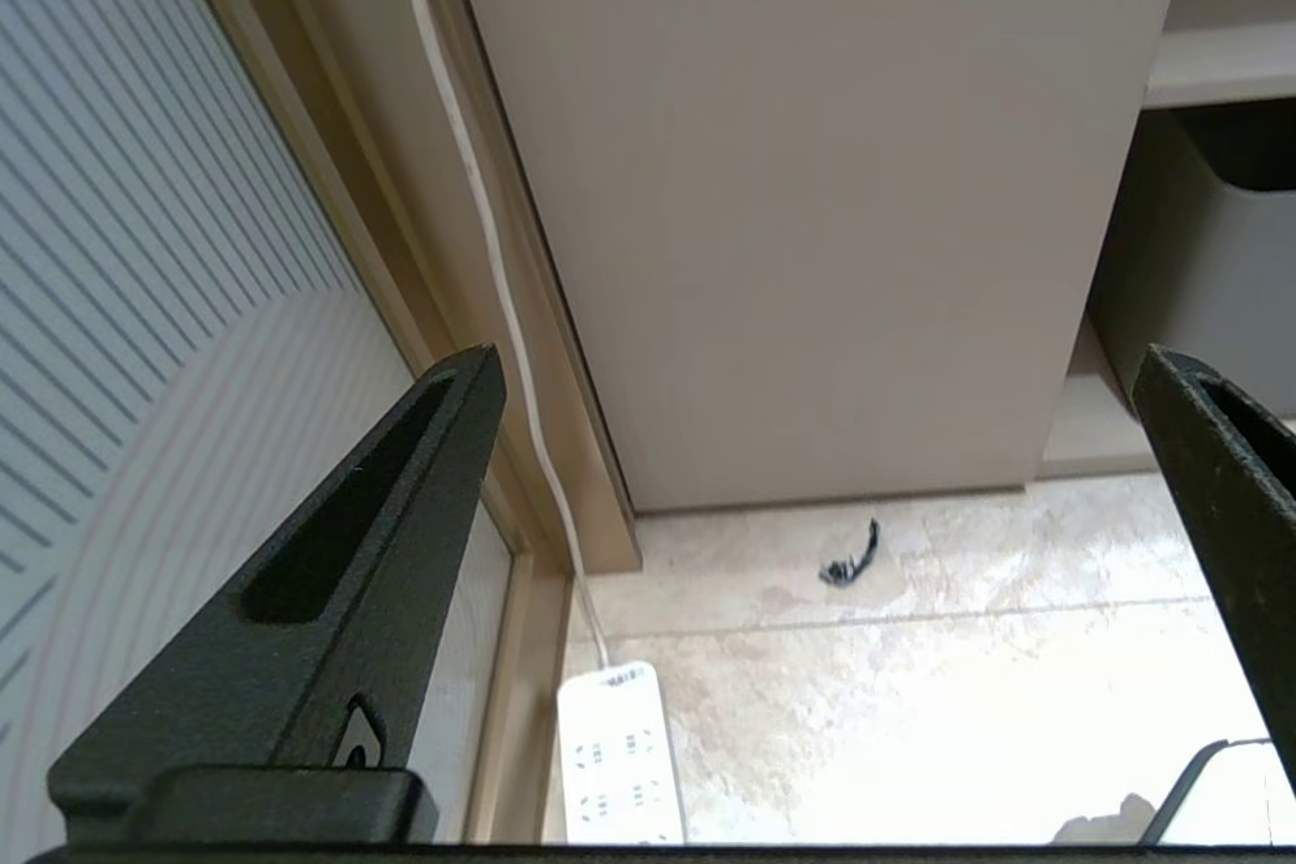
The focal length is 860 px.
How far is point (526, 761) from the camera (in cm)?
63.8
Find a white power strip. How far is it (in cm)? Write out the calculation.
Position in the image: (619, 753)
Edges: (561, 762), (670, 751)
Apparent size = sqrt((670 - 561)^2 + (762 - 751)^2) = 110 px
Real size ≈ 8.5 cm
Depth = focal length * real size / apparent size = 860 * 8.5 / 110 = 66.5 cm
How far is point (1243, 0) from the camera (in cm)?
58.0
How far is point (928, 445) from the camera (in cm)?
76.2
